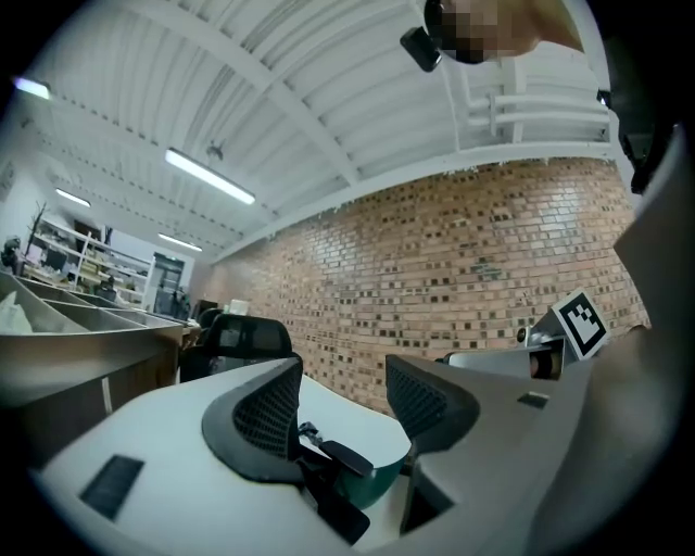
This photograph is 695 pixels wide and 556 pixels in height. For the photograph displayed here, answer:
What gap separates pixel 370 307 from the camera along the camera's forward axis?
126.8cm

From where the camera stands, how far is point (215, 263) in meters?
4.434

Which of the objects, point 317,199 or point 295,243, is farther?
point 317,199

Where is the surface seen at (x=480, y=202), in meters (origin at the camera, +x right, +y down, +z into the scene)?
(1.057, -0.560, 0.977)

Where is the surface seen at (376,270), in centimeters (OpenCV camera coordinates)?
(27.4, -3.5, 133.1)

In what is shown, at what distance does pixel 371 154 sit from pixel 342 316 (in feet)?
5.738

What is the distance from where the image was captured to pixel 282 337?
66.2 centimetres

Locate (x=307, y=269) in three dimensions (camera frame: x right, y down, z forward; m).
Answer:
(-0.395, -0.059, 1.801)

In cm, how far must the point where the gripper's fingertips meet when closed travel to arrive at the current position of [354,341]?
124.9

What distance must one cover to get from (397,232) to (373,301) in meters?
0.610

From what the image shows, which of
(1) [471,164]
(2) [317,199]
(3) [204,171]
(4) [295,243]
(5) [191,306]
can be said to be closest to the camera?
(1) [471,164]

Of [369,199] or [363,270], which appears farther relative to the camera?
[369,199]

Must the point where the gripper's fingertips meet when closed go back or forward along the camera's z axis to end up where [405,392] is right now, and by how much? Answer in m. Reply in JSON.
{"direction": "back", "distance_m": 0.034}

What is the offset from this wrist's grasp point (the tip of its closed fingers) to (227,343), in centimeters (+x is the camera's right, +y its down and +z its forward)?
(-45.8, 21.5, 42.2)

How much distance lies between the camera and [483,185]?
980 millimetres

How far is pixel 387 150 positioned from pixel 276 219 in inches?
85.70

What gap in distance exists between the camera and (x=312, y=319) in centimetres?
156.8

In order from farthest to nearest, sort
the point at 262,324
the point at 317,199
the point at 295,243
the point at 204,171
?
the point at 317,199
the point at 295,243
the point at 204,171
the point at 262,324

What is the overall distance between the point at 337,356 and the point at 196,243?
204.83 inches

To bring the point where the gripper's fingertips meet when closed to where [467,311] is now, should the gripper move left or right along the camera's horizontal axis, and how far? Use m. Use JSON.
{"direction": "right", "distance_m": 0.788}

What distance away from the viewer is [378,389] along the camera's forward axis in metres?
1.042

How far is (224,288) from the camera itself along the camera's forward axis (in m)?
3.315

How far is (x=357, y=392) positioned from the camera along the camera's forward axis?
3.651 ft

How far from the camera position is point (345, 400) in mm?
1115

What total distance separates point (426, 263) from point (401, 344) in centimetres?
61.5

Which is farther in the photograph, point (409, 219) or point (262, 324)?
point (409, 219)

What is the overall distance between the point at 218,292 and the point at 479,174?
510.0 centimetres
